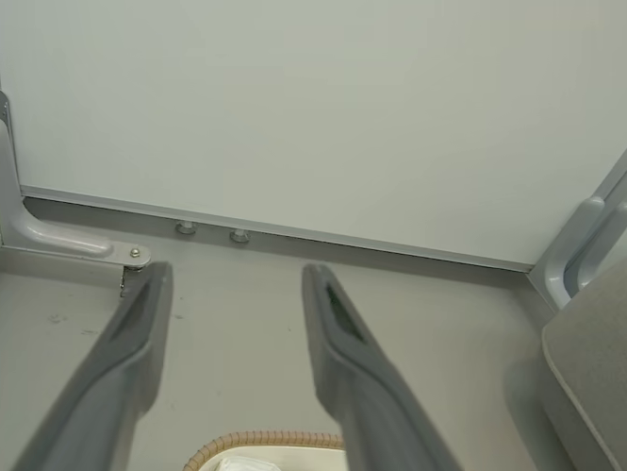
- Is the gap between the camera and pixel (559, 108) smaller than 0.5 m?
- No.
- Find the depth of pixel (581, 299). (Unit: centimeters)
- 65.0 cm.
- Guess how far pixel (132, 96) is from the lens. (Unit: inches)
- 23.9 in.
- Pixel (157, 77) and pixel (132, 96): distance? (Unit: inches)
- 1.8 in.
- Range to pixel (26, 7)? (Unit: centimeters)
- 51.4 cm.
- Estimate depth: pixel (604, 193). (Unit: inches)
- 33.2 in.
